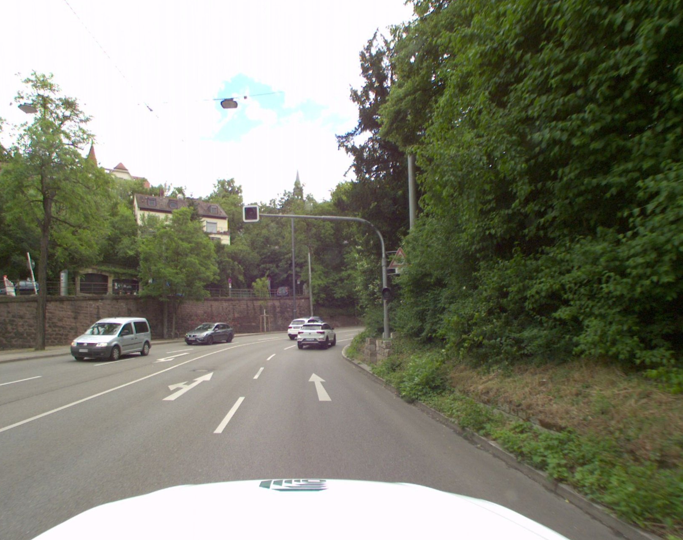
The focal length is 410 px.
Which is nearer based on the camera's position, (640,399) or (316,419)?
(640,399)

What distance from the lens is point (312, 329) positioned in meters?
23.3

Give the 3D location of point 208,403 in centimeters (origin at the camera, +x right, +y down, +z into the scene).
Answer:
(-269, 263, 767)

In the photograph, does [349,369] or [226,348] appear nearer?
[349,369]

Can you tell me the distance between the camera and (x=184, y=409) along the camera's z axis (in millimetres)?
7061

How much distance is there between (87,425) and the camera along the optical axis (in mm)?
5739

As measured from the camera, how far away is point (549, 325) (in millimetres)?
6711

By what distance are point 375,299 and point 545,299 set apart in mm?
14697

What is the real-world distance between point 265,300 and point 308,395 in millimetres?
34354

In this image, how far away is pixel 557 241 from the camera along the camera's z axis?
20.7 feet

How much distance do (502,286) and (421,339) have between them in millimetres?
4966

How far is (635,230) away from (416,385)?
461 cm

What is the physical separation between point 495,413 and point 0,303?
78.6 ft

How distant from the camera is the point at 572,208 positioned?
6.01 metres

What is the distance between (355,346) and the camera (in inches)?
758

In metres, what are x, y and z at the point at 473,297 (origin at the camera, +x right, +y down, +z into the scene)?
(2.44, 0.55, 8.22)

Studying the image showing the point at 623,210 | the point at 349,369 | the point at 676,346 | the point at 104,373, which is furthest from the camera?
the point at 349,369

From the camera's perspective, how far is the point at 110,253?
43356mm

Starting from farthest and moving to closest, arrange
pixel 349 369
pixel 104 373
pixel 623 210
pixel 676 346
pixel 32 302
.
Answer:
pixel 32 302, pixel 349 369, pixel 104 373, pixel 676 346, pixel 623 210

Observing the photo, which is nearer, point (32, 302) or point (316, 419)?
point (316, 419)

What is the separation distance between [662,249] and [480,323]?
134 inches

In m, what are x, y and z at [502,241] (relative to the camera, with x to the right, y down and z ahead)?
(2.77, -0.44, 7.85)

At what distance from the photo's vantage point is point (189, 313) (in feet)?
118
